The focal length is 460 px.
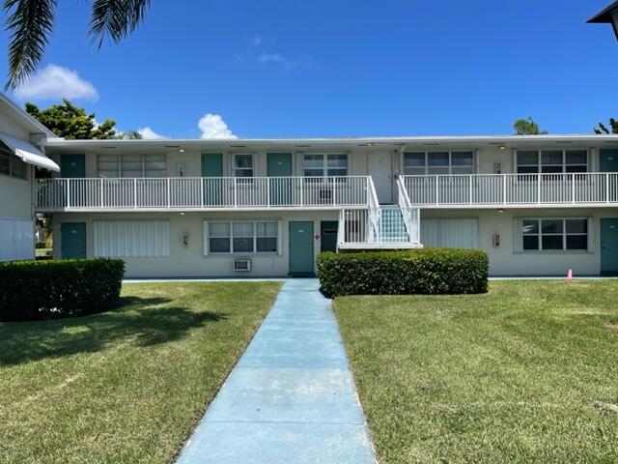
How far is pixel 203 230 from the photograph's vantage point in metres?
18.1

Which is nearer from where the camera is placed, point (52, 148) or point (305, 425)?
point (305, 425)

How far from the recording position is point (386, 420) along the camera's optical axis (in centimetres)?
422

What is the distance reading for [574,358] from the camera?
6184 mm

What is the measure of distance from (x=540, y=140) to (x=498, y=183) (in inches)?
81.3

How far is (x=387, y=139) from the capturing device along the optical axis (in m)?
16.7

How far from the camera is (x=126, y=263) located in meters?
18.0

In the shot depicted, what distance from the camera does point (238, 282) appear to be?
15.5 meters

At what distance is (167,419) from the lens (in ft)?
13.9

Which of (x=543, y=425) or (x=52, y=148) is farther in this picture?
(x=52, y=148)

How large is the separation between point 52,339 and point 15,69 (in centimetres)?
657

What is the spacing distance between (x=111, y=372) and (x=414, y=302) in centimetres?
717

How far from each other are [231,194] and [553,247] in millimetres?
12732

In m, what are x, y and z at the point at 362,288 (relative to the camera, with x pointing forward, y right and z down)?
(12.10, 1.41, 1.48)

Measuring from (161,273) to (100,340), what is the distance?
10.9 metres

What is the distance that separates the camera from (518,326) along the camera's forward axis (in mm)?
8133

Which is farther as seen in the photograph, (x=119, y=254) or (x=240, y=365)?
(x=119, y=254)

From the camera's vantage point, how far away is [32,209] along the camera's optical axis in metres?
15.8

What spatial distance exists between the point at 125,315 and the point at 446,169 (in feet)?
43.4

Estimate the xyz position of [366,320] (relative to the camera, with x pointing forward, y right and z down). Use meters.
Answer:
(8.81, 1.10, 1.69)

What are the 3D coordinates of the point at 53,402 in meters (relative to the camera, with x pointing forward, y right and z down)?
(4.69, -2.60, 1.73)

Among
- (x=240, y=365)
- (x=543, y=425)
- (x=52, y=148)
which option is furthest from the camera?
(x=52, y=148)

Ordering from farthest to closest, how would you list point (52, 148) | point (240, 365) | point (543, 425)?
1. point (52, 148)
2. point (240, 365)
3. point (543, 425)
